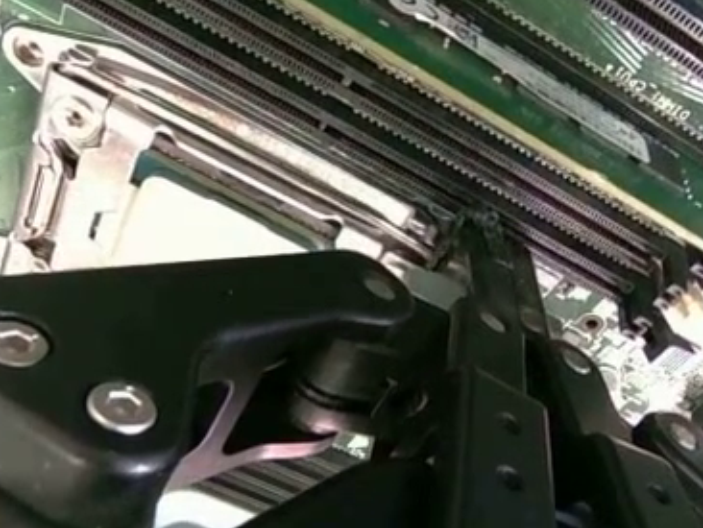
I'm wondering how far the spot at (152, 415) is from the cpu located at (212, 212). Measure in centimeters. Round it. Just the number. 9
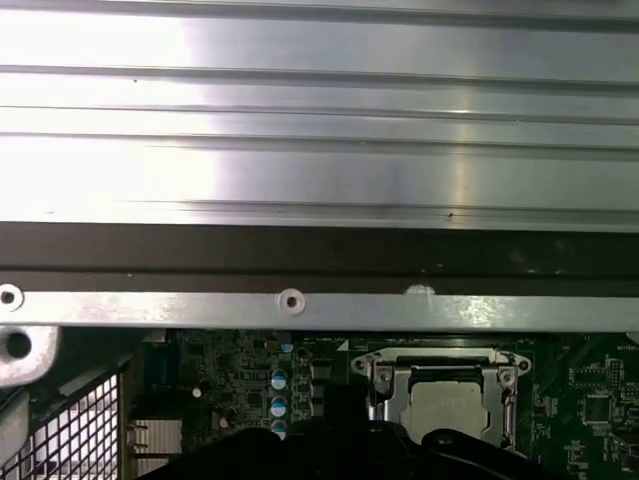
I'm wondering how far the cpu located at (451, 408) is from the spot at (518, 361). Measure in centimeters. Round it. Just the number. 5
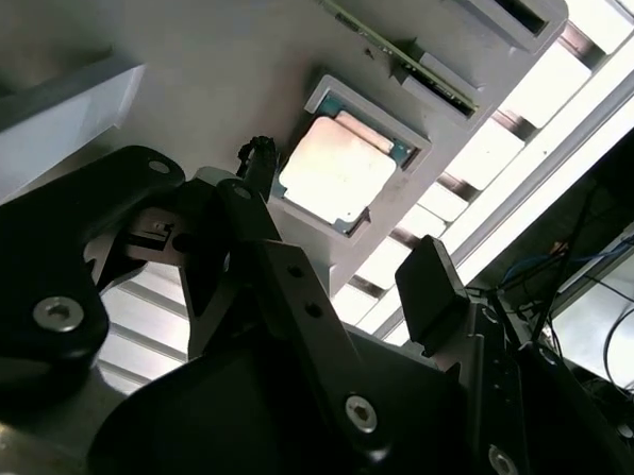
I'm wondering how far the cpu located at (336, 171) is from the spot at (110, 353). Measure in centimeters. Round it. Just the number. 21
